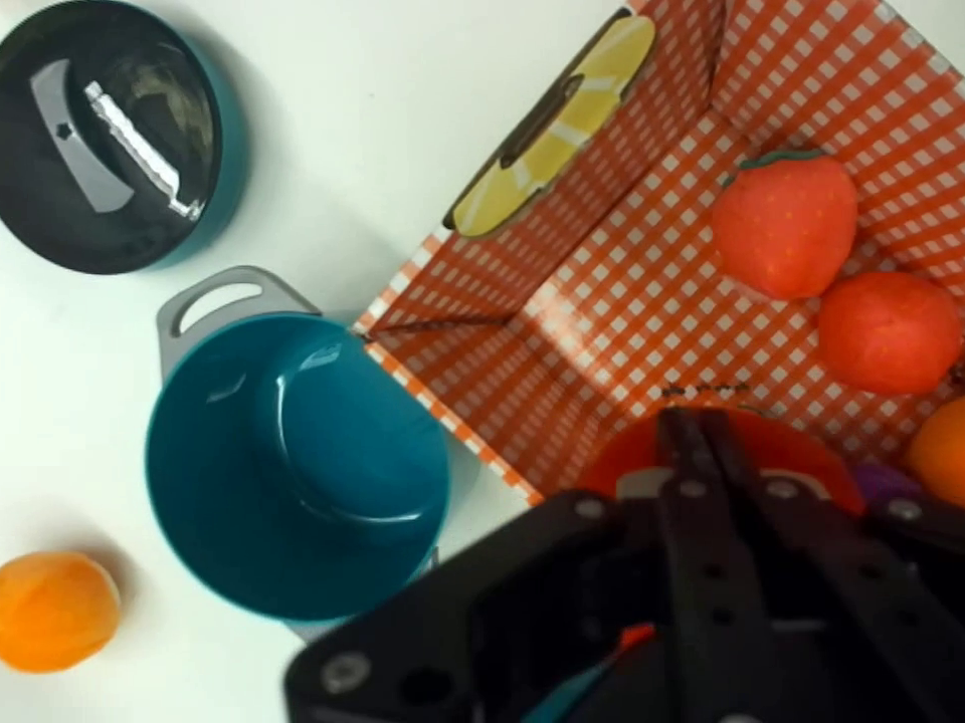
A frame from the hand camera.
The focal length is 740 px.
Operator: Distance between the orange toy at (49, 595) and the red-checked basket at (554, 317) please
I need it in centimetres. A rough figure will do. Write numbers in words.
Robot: Twenty-six centimetres.
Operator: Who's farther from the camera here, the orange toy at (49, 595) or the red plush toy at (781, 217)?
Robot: The orange toy.
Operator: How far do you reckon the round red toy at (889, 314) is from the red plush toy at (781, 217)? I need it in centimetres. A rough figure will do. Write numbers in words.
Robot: Five centimetres.
